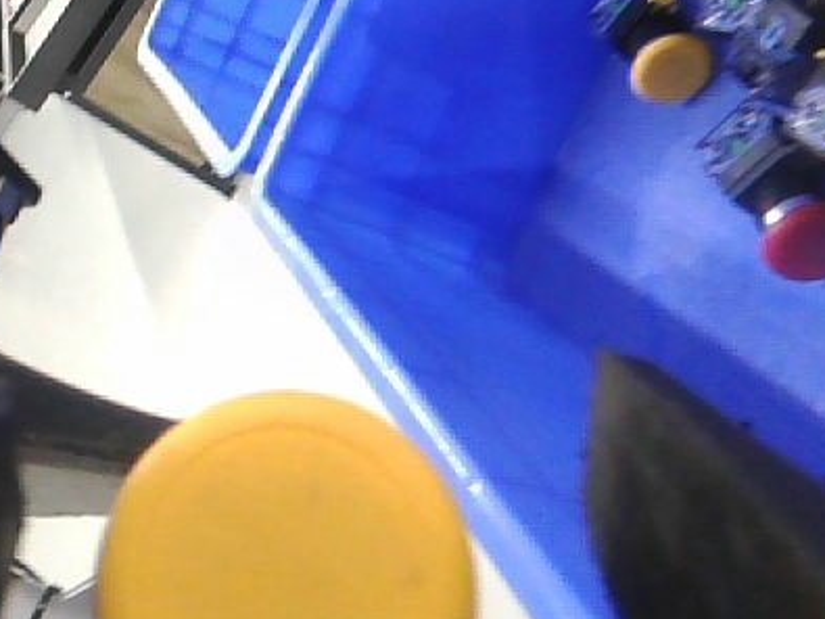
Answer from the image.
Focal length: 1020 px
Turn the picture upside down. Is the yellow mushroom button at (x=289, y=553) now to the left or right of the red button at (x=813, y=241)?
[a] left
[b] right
b
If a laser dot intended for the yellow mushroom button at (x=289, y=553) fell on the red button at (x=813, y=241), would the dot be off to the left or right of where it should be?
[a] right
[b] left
a
